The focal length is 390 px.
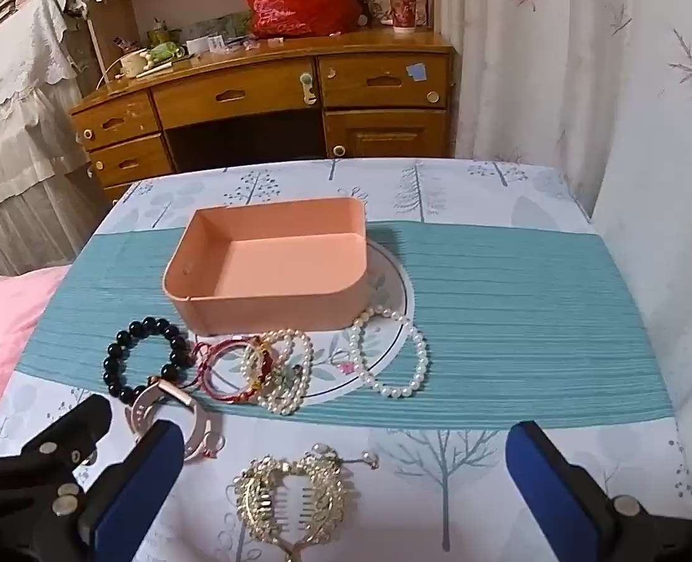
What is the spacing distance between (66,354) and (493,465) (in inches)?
16.23

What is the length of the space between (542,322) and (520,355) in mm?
45

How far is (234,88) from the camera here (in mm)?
931

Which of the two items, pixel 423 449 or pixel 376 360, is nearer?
pixel 423 449

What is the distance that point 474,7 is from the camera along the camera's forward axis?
2.091 feet

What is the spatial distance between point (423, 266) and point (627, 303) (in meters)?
0.22

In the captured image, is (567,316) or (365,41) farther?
(365,41)

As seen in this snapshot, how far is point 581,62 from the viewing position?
0.37 meters

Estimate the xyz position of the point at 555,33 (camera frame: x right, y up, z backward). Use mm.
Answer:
(325, 396, -442)

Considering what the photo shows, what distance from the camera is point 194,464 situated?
0.791 feet

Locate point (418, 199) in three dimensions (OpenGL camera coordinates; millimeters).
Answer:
(85, 96, -440)

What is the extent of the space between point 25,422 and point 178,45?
1464 millimetres

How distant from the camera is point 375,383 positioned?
273 mm

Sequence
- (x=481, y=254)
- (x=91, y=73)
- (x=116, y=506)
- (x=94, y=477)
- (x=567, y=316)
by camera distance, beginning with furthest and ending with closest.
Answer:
(x=91, y=73)
(x=481, y=254)
(x=567, y=316)
(x=94, y=477)
(x=116, y=506)

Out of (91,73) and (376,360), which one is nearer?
(376,360)

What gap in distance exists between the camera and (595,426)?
23.0 cm

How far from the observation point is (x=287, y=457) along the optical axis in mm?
243

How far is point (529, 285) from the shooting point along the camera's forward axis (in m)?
0.34

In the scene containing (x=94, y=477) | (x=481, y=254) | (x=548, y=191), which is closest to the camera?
(x=94, y=477)

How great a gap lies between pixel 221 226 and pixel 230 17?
4.275 ft

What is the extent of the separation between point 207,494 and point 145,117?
1.13 meters

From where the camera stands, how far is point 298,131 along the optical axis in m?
1.15

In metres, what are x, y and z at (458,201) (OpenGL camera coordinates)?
(0.133, 0.096, -0.434)
